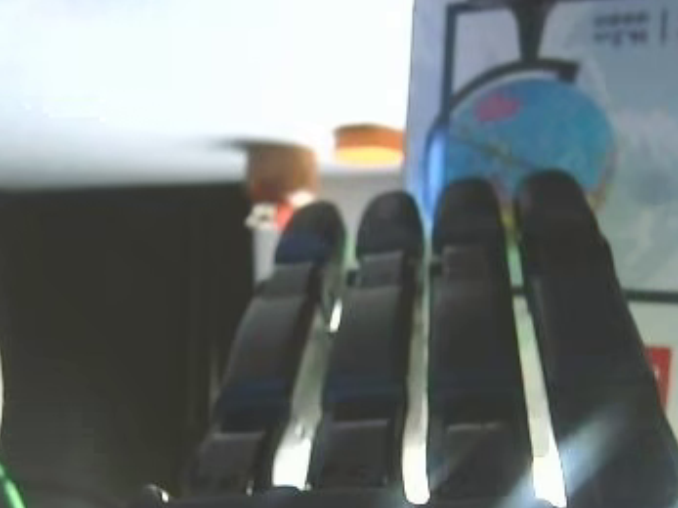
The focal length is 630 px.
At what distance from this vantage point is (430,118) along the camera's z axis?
0.719ft

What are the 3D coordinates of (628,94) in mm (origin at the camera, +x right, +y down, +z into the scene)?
(84, -46, 202)

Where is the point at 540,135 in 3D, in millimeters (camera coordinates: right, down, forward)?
(61, -35, 208)

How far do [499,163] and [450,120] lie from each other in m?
0.022

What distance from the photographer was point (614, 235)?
19.9 centimetres

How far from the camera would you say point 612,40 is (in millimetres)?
205

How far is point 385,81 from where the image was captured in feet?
1.155

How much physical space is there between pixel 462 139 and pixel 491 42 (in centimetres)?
3.1

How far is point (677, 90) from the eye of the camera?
0.199 m

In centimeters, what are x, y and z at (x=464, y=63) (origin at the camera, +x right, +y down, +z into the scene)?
(3.9, -6.0, 21.8)

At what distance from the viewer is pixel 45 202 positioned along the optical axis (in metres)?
0.815

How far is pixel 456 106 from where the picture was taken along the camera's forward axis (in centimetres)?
21.7

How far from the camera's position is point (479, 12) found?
21.8 cm

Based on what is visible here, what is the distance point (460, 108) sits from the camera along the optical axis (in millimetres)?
216
